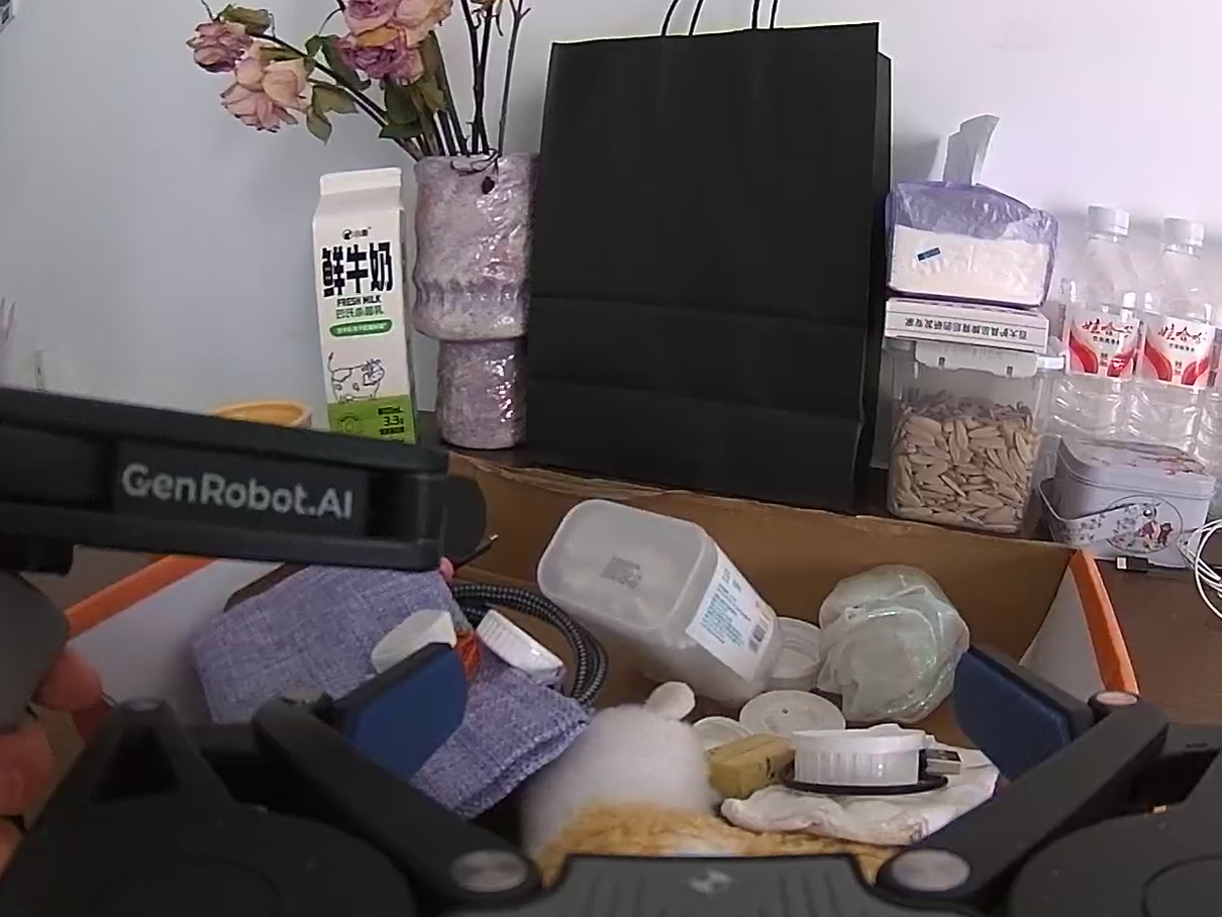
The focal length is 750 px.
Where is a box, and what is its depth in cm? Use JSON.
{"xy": [360, 266], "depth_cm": 52.8}
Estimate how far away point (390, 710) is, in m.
0.097
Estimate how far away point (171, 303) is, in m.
0.869
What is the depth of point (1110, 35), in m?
0.449
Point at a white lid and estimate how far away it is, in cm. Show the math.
Position in the image: (775, 713)
Edge pixels: (740, 713), (841, 713)
Size in pixels = 841 - 740 = 101 px
Physical size: about 3.9 cm
Depth = focal length * physical size / size in pixels = 750 * 3.9 / 101 = 29.0 cm
